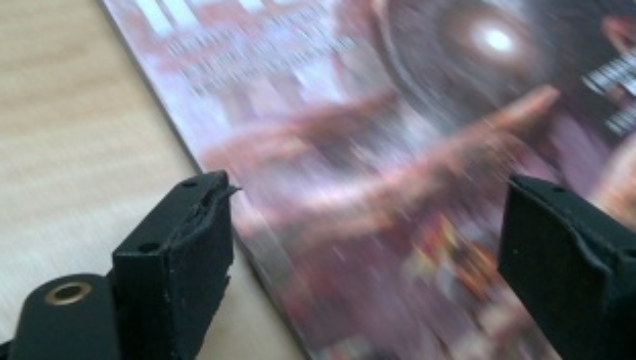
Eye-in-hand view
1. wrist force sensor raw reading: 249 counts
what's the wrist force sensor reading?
249 counts
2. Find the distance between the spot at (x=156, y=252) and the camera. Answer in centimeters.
6
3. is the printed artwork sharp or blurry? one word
Blurry
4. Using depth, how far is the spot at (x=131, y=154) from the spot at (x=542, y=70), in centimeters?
14
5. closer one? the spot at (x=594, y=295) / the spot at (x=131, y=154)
spot at (x=594, y=295)
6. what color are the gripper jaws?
Black
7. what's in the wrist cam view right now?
A blurry printed cover, like a magazine or book, lies on a light wood-look surface between two dark gripper jaws.
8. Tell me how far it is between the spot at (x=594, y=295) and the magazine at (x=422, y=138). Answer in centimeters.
8
